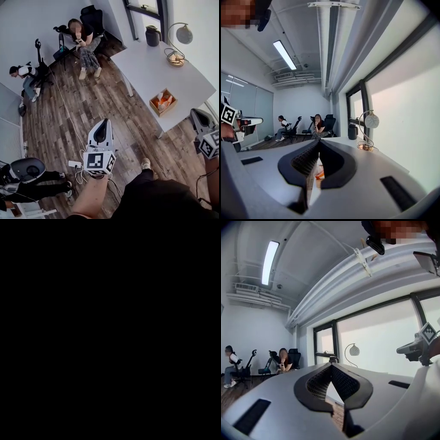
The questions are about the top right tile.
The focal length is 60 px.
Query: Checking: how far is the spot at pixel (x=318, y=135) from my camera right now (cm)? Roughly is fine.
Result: Roughly 173 centimeters from the viewpoint.
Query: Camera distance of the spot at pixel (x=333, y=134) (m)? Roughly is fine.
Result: It's roughly 2.24 meters from the lens.
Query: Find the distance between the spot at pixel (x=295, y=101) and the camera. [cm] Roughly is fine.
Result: Estimated at 295 centimeters.
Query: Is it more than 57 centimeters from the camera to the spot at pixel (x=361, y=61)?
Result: Yes.
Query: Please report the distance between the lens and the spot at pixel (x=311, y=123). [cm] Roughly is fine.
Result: Approximately 273 centimeters.
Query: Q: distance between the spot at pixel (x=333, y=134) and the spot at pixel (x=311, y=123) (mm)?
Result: Around 1089 millimeters.
